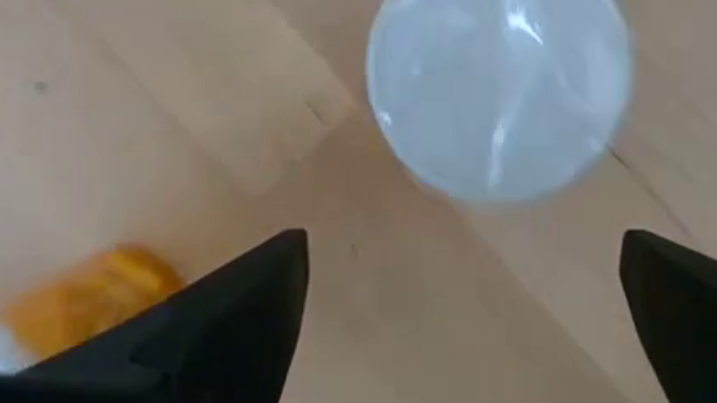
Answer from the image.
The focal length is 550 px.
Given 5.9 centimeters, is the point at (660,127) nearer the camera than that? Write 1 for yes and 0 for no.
0
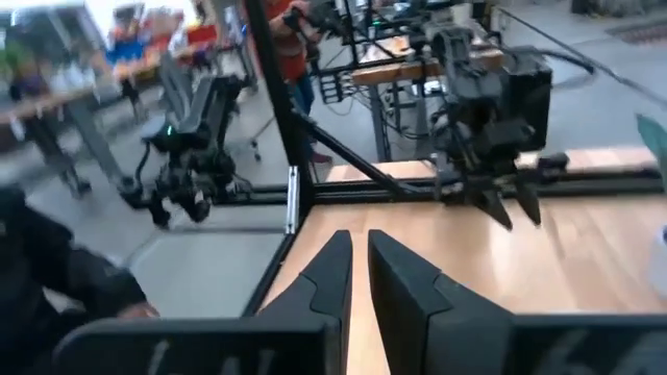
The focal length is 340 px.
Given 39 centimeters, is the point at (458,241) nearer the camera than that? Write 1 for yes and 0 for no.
0
